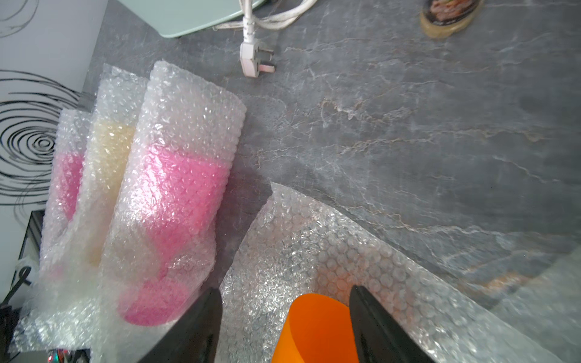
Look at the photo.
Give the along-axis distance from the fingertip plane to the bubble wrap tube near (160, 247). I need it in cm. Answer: 9.6
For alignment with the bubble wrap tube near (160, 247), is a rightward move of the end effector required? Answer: No
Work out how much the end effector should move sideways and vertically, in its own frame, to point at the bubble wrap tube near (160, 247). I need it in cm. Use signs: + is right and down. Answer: (-13.1, 6.4)
